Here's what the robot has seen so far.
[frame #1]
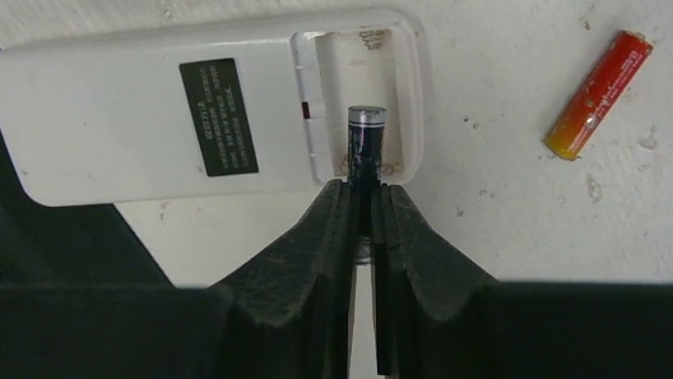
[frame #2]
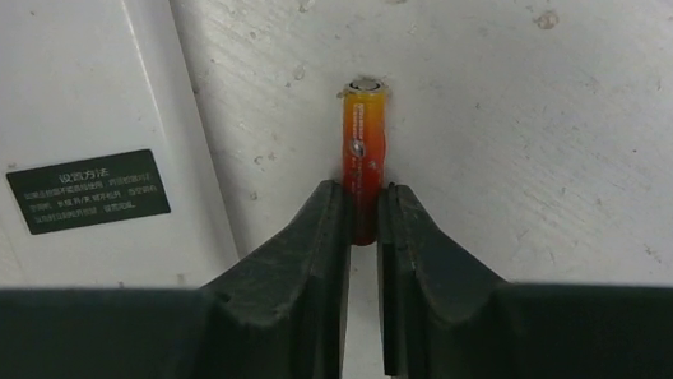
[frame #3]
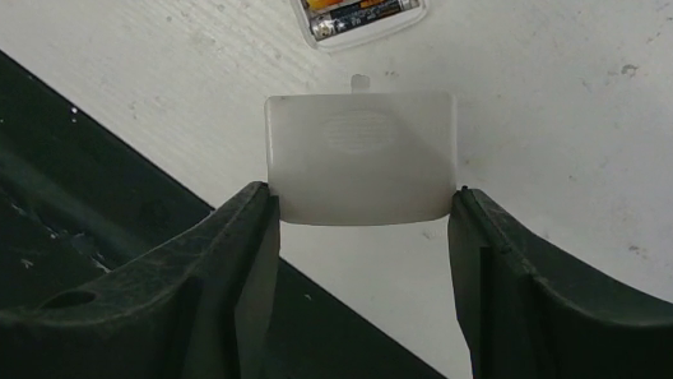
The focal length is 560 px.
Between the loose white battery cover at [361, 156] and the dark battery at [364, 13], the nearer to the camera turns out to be the loose white battery cover.
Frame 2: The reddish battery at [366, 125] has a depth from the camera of 0.135 m.
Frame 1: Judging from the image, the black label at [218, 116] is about 0.036 m long.
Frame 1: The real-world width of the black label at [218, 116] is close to 0.016 m.
